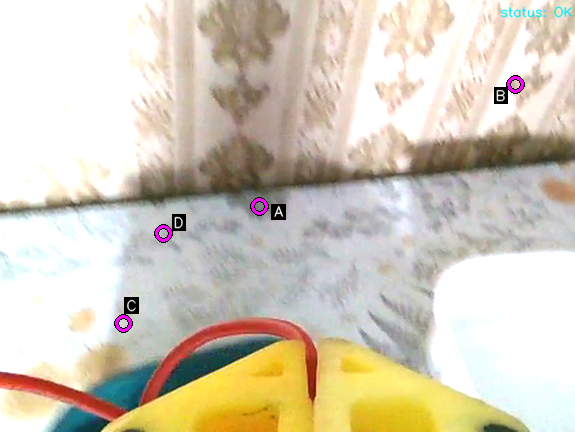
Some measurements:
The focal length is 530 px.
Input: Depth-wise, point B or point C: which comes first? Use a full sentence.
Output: Checking point B against point C, the one with less depth is point C.
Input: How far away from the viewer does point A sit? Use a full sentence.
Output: The range from the camera to point A is 0.477 m.
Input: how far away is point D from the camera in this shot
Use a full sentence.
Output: The depth of point D is 0.445 m.
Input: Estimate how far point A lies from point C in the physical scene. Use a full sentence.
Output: Measured point to point, point C and point A are 0.154 m apart.
